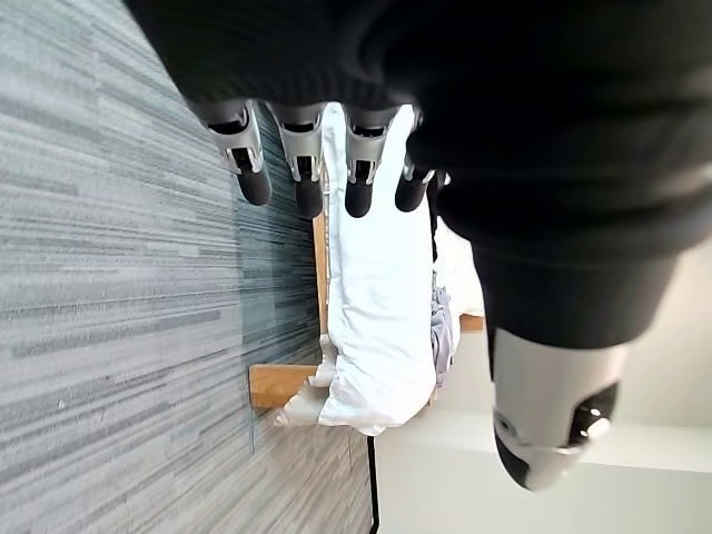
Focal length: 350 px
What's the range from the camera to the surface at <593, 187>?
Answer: 0.053 m
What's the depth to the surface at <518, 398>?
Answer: 0.087 m
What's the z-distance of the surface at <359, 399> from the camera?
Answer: 0.958 m
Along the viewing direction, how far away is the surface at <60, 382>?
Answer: 0.639 m
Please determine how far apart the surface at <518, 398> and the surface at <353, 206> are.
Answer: 0.126 m
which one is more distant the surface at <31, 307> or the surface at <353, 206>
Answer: the surface at <31, 307>
